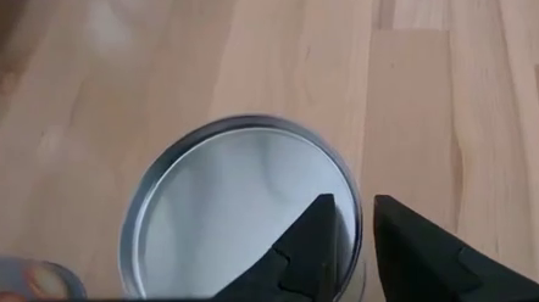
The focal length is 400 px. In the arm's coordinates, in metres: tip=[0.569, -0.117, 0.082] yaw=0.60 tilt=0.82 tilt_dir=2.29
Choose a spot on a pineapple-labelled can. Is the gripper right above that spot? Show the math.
Pineapple-labelled can: pixel (20, 279)
Going straight down, the gripper lands at: (360, 217)
Error right in the picture ~ -0.145 m
Error up in the picture ~ -0.008 m
Picture right, in the arm's axes = (cos(yaw), sin(yaw)) = (cos(0.60), sin(0.60)) = (0.825, 0.565)
Picture up, in the arm's axes = (-sin(yaw), cos(yaw)) = (-0.565, 0.825)
Move = error right * picture right + error up * picture up = -0.145 * (0.825, 0.565) + (-0.008) * (-0.565, 0.825) = (-0.115, -0.089) m
Goal = tip + move = (0.569, -0.117) + (-0.115, -0.089) = (0.454, -0.206) m
Length of the move = sqrt((-0.115)**2 + (-0.089)**2) = 0.145 m
Lined up (within 0.02 m)? 0.145 >= 0.02, so no
